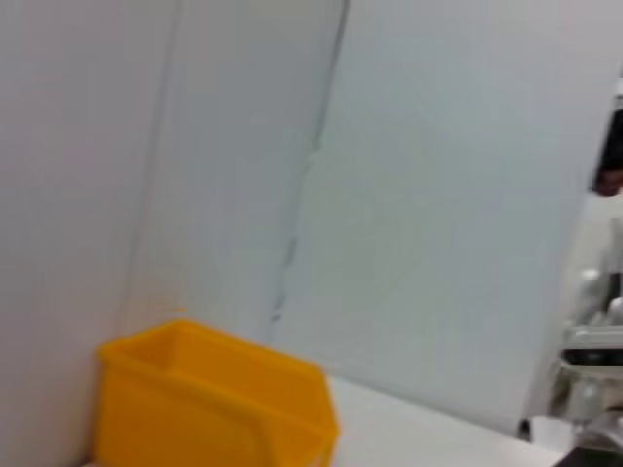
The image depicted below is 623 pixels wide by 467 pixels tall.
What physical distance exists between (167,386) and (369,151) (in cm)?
50.7

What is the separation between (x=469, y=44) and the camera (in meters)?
0.85

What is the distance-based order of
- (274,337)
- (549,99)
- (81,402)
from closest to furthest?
(81,402) → (549,99) → (274,337)

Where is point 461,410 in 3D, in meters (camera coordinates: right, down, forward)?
(0.237, 0.263, 0.899)

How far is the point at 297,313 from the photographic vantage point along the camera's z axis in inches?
38.15

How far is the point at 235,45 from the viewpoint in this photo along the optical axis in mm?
652

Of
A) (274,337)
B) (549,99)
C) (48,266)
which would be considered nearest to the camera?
(48,266)

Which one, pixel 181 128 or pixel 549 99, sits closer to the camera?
pixel 181 128

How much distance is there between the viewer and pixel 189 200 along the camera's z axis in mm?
651

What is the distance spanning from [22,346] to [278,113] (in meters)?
0.45

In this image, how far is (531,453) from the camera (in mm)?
815

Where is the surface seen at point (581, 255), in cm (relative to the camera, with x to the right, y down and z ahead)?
(114.2, 8.0, 246.9)

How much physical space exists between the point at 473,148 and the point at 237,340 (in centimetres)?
45.0

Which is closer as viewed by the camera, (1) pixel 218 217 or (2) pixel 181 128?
(2) pixel 181 128

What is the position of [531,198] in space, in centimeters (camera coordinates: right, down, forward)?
(32.1, -5.2, 84.4)

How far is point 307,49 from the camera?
2.718ft

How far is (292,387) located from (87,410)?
20.6 cm

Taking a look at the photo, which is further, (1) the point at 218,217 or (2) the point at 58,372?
(1) the point at 218,217

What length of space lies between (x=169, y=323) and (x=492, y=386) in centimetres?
49.5

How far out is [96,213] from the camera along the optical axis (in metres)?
0.52

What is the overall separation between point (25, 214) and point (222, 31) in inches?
11.44

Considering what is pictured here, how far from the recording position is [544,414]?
2.50 meters

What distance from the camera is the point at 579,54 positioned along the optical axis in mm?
806
